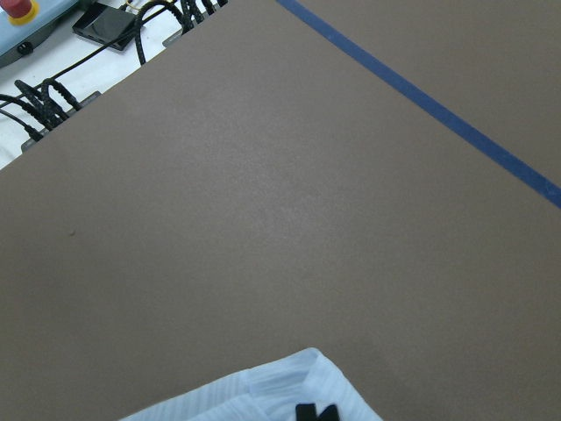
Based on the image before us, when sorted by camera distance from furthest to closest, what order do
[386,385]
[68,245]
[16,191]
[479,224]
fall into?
[16,191] > [68,245] > [479,224] > [386,385]

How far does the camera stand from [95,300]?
229mm

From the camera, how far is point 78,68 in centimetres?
44.5

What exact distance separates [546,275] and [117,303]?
22.6 cm

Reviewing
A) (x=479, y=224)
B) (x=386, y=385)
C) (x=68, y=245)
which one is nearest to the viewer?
(x=386, y=385)

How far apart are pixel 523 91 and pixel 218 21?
0.216 m

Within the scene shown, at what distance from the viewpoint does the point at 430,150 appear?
0.238 metres

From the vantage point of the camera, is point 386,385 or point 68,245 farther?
point 68,245

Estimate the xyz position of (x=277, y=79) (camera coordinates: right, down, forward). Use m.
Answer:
(-0.003, -0.088, 0.276)

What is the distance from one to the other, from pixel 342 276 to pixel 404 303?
1.32 inches

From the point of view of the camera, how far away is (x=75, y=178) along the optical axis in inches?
10.43

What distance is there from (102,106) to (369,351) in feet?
0.783

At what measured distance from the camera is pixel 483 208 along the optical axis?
0.721 ft

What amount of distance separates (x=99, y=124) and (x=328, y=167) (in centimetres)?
16.2

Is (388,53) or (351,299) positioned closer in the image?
(351,299)

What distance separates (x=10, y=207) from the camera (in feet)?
0.861

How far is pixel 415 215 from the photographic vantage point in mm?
223

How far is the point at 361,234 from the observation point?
0.223 meters

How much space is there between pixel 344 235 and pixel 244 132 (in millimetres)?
95

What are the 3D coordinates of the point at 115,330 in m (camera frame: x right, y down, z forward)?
(-0.090, 0.066, 0.220)

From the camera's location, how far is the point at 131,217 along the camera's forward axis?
0.813 feet

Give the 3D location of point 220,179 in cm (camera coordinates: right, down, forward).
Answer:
(-3.8, -1.8, 25.0)
